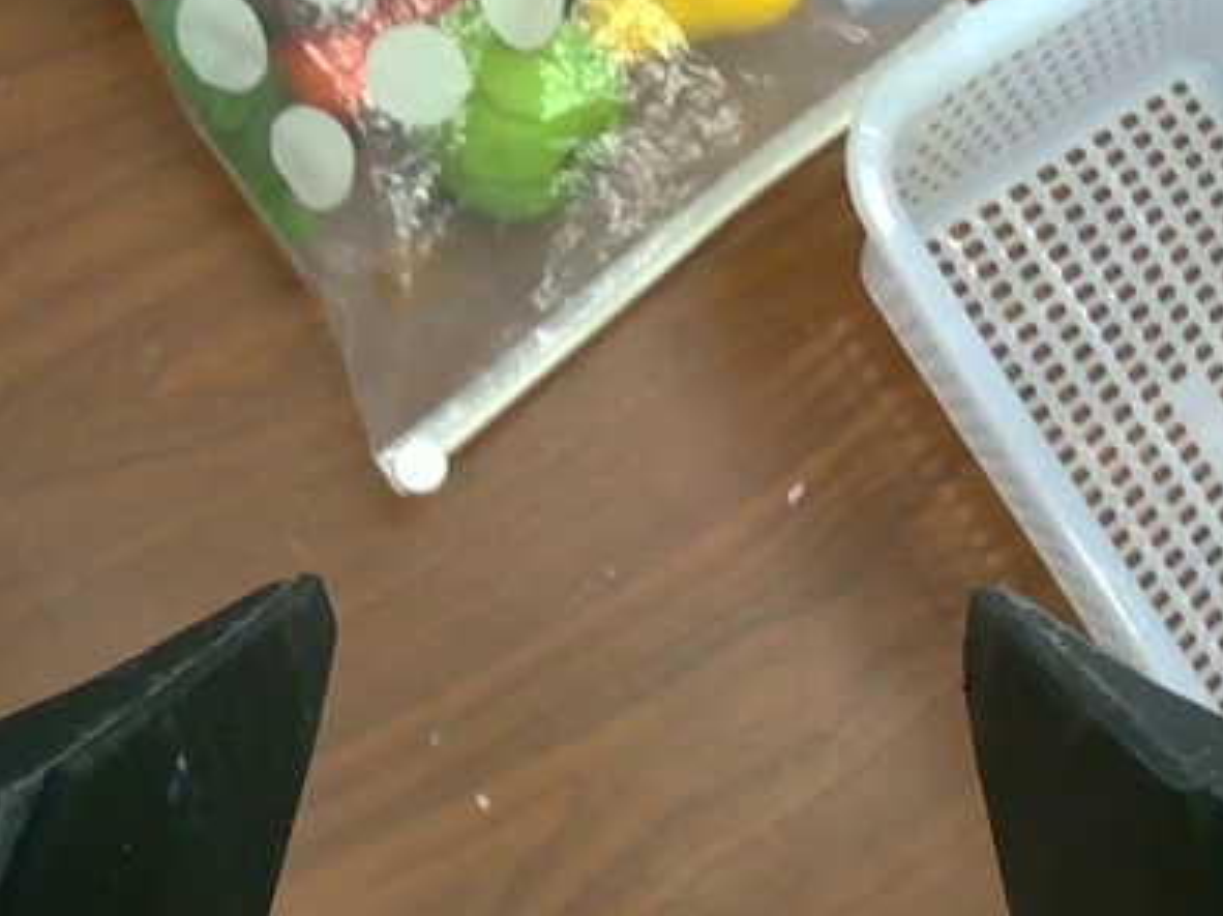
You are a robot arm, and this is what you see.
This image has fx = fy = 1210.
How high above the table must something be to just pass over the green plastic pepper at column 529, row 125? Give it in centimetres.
8.1 cm
